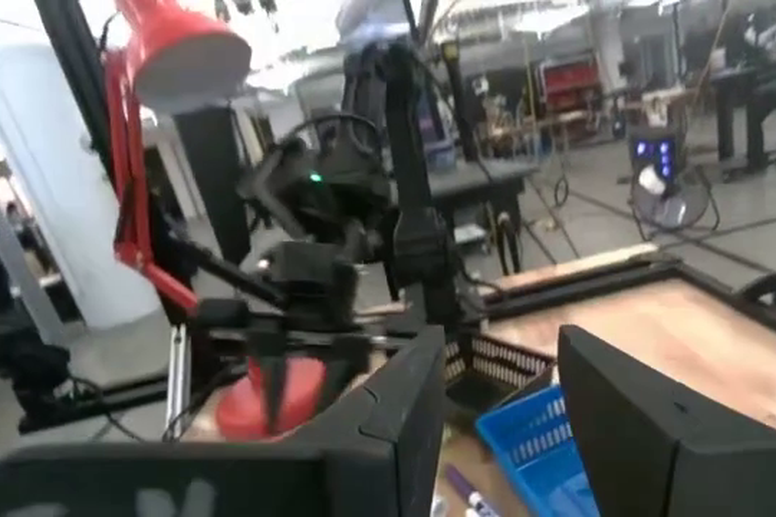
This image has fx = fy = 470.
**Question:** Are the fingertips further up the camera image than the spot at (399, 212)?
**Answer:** no

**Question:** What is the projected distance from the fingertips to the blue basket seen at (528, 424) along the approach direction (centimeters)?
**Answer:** 24.1 cm

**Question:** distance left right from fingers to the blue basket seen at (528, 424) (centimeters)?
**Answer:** right: 5.0 cm

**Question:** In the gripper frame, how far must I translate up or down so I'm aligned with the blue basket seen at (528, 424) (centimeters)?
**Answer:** down: 22.4 cm

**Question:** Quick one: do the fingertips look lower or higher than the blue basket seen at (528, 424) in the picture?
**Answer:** higher

